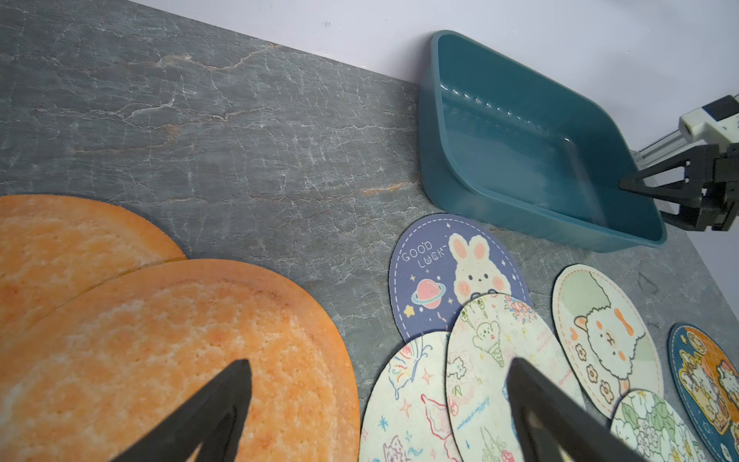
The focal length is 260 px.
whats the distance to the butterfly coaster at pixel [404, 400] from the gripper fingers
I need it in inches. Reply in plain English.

The gap from the gripper tips to the butterfly coaster at pixel [404, 400] is around 5.9 inches.

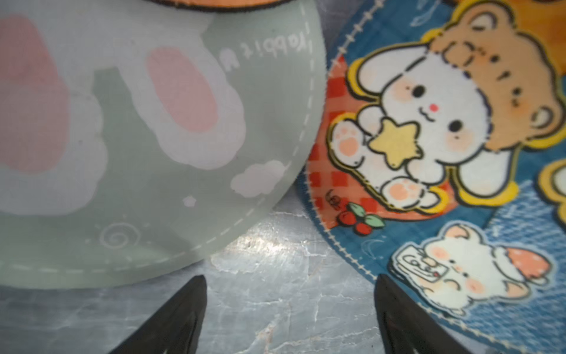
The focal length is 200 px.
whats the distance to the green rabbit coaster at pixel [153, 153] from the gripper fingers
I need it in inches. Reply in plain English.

The gap from the gripper tips to the green rabbit coaster at pixel [153, 153] is around 3.2 inches.

